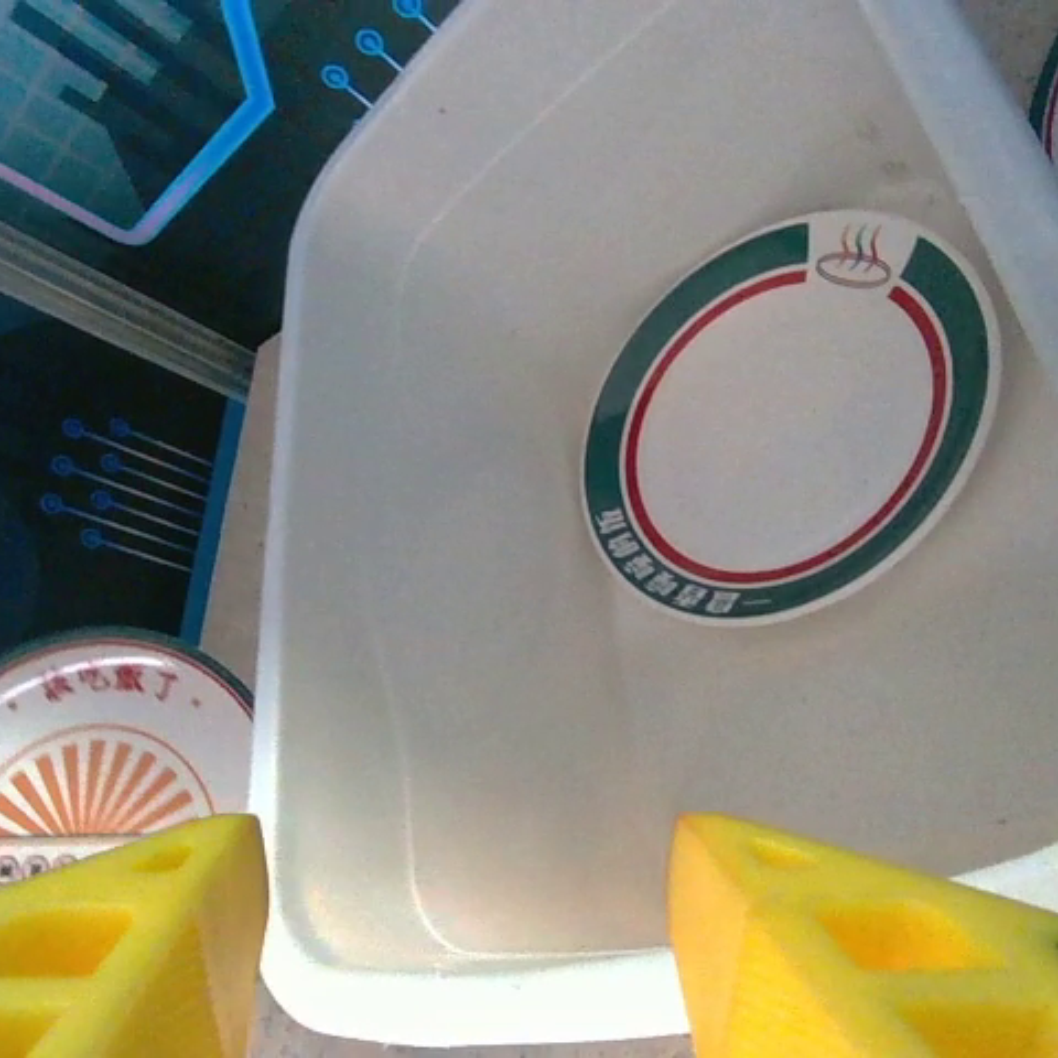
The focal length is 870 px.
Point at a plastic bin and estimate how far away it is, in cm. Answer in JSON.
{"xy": [486, 737], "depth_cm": 31.7}
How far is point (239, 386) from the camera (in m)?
0.855
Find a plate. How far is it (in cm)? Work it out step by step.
Position in the image: (794, 408)
Opposite edges: (626, 584), (957, 253)
Size in the image = √((957 - 626)² + (584 - 253)²) = 468 px
Real size ≈ 17.8 cm
Depth = focal length × real size / size in the image = 870 × 17.8 / 468 = 33.1 cm
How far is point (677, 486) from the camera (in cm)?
38.4
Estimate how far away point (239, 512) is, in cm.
75.0
